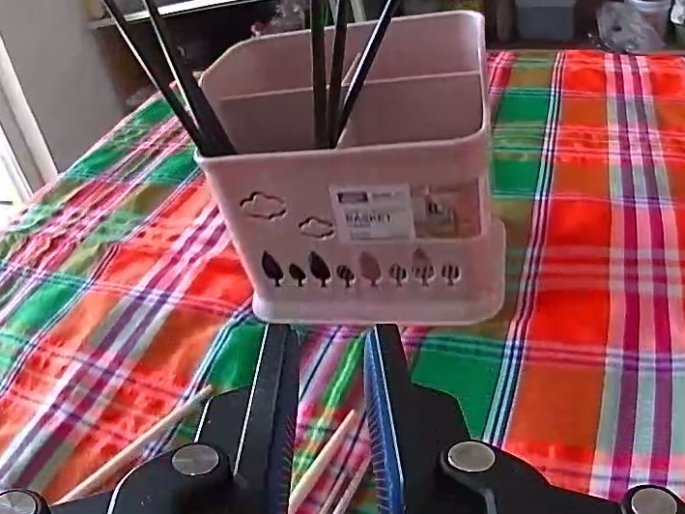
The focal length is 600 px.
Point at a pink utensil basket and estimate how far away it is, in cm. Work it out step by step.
Location: (370, 228)
Edge pixels: (213, 192), (489, 165)
Apparent span = sqrt((489 - 213)**2 + (192 - 165)**2) = 277 px
Physical span ~ 13.8 cm
Depth = focal length * physical span / apparent span = 600 * 13.8 / 277 = 29.9 cm
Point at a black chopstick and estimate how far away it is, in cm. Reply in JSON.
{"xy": [365, 62], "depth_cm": 28.9}
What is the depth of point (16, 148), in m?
1.395
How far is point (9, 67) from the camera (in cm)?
128.5
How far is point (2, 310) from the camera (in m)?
0.404
